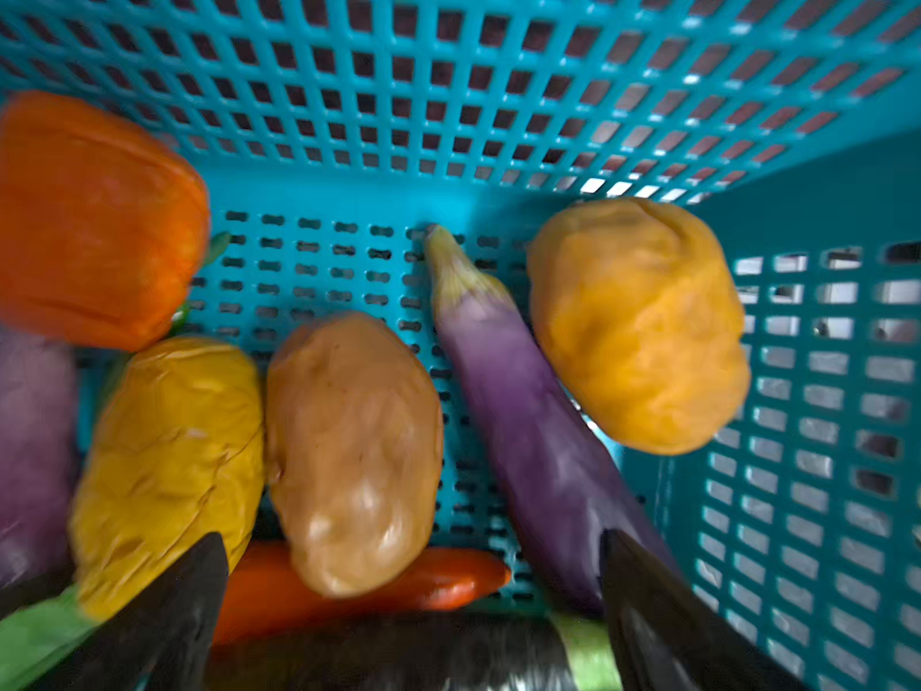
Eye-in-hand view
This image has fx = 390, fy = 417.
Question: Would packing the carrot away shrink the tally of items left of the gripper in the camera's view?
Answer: Yes.

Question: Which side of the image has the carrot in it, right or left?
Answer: Left.

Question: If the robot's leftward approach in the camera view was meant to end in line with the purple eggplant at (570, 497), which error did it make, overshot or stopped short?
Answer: Overshot.

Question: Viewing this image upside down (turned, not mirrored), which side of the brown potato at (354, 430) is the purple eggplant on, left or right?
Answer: Left.

